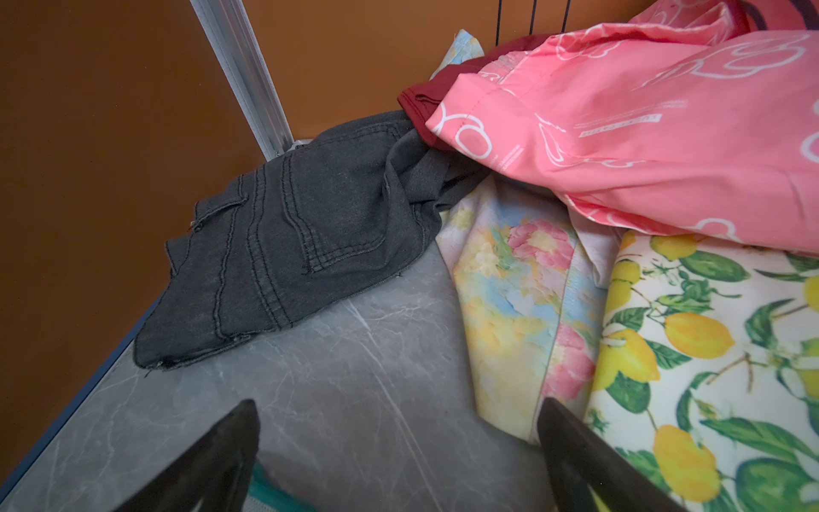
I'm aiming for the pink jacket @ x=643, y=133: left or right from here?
Should be right.

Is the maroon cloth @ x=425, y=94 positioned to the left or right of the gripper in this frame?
For the maroon cloth @ x=425, y=94, it's right.

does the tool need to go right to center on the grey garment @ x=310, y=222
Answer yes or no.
No.

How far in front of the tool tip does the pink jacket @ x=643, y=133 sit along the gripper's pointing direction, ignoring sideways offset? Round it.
That'd be 10 cm.

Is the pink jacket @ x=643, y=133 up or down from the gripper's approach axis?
It's up.

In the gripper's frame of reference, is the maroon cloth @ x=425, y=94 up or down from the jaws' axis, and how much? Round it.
You'd move 9 cm up.

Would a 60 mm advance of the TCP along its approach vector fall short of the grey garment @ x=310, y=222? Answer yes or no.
Yes.

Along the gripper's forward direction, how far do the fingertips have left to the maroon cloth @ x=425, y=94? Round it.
Close to 22 cm.

